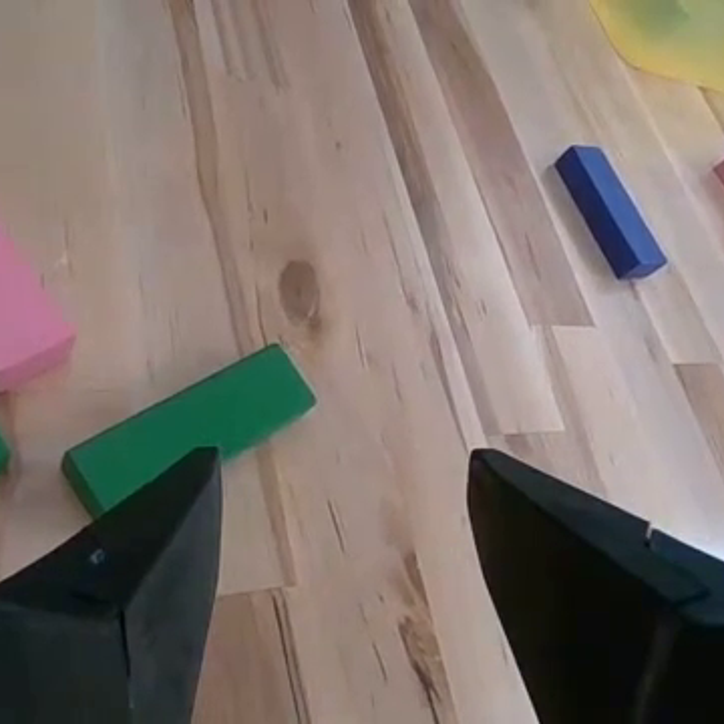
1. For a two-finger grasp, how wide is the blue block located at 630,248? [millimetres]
26 millimetres
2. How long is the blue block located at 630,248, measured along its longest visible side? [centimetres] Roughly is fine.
8 centimetres
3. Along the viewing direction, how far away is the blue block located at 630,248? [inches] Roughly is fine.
13 inches
